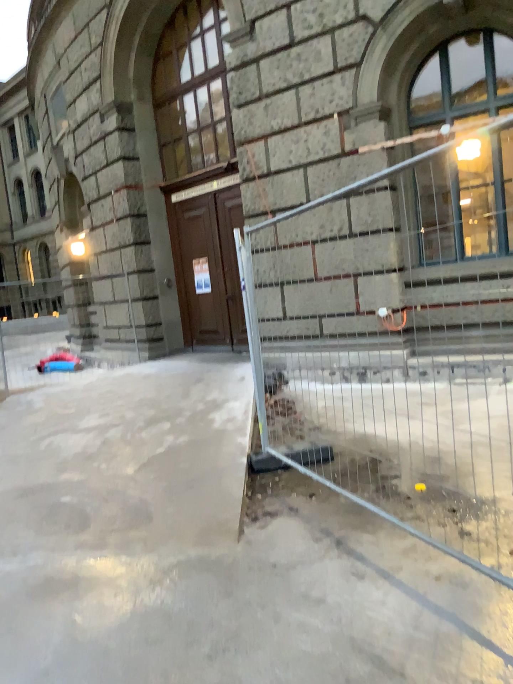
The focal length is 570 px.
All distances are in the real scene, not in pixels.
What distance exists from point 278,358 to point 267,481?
0.97 m

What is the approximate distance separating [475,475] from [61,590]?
83.6 inches

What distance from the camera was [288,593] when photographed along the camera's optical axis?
2686mm

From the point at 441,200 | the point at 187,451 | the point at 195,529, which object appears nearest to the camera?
the point at 441,200

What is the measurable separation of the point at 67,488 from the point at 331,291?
8.66 feet

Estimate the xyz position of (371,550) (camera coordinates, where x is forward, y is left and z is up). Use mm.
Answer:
(3062, -627, -1166)

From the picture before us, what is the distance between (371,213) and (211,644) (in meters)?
2.13

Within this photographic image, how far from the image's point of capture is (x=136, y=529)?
11.8 feet

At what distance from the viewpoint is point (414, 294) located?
8.69ft

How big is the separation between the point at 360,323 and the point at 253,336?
155 cm

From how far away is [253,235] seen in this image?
425cm

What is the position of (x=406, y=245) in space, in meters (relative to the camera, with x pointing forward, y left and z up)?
(2.66, -0.71, 0.42)

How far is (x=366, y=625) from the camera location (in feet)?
7.77

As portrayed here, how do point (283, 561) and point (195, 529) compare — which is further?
point (195, 529)

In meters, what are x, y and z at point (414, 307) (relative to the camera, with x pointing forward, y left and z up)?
(2.65, -0.74, 0.13)

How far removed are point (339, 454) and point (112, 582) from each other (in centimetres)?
151

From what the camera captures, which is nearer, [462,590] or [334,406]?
[462,590]

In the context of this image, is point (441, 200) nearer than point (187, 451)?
Yes

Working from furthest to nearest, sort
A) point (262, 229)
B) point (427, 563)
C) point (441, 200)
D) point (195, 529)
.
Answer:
point (262, 229) → point (195, 529) → point (427, 563) → point (441, 200)

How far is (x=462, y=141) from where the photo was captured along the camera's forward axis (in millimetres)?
2211

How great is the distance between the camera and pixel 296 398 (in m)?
3.99

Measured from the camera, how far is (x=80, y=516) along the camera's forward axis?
390cm

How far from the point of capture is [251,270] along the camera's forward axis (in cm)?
439
